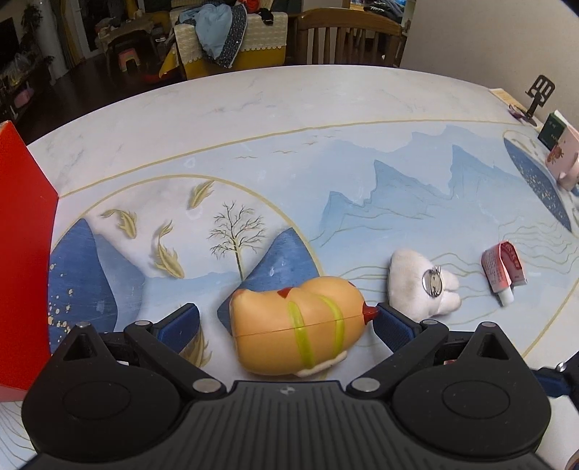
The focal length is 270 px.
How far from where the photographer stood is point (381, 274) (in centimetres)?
18.4

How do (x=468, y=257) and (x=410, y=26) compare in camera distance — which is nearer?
(x=468, y=257)

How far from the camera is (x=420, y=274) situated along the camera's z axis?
0.154 m

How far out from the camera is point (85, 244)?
0.185m

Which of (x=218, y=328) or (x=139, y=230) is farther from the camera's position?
(x=139, y=230)

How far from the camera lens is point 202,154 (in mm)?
244

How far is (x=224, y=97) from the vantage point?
30.6cm

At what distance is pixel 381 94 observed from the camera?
0.335m

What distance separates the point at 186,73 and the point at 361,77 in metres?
1.499

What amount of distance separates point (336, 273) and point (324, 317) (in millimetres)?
67

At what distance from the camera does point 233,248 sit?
0.625 feet

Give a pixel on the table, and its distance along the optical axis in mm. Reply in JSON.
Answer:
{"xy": [325, 119], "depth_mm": 284}

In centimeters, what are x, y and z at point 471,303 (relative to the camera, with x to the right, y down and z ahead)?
(14.5, 4.9, 17.2)

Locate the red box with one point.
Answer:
(21, 253)

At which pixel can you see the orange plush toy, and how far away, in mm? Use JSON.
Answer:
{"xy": [296, 325], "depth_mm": 115}

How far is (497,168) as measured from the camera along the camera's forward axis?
270mm

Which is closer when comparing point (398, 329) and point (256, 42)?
point (398, 329)

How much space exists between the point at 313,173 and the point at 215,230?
0.099 m

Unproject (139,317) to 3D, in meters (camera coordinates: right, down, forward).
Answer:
(-0.099, 0.052, 0.159)

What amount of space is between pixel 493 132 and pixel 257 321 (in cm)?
46.2
